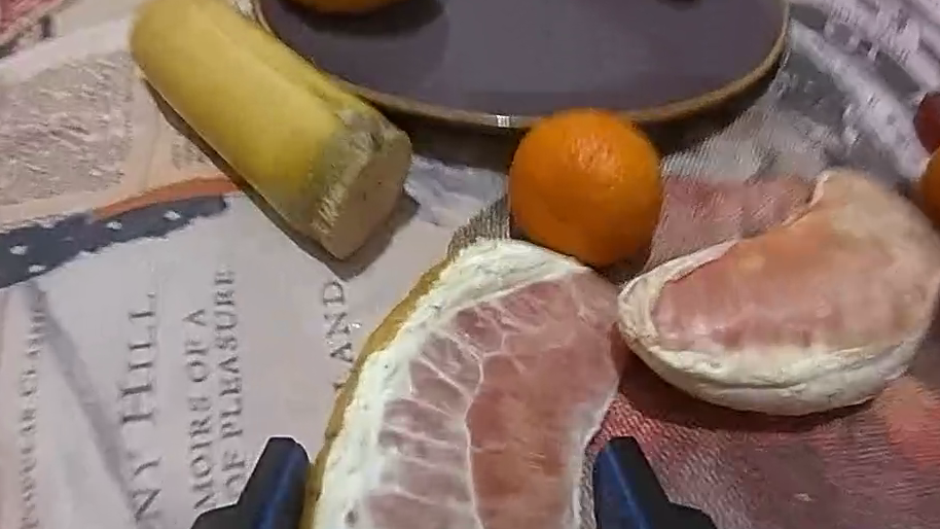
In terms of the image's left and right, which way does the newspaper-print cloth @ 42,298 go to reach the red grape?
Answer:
right
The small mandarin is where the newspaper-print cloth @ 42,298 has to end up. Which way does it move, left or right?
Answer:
right
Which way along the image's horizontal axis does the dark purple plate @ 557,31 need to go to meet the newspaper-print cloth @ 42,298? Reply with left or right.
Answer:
left
